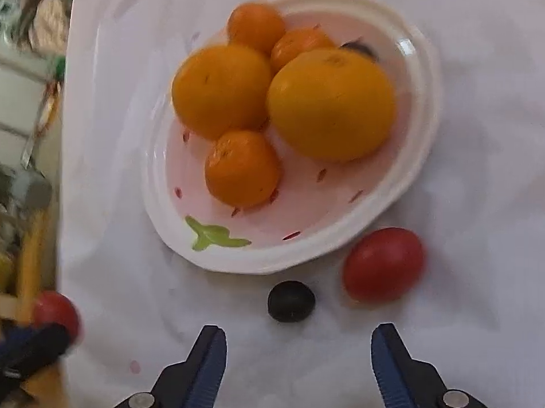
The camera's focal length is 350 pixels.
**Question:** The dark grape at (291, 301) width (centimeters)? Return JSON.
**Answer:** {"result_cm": 2.4}

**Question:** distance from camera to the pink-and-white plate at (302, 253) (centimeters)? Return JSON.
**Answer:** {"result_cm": 15.9}

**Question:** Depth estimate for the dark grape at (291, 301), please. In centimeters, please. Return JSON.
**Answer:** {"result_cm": 16.9}

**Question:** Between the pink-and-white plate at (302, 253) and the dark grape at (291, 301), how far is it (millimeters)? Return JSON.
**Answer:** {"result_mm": 26}

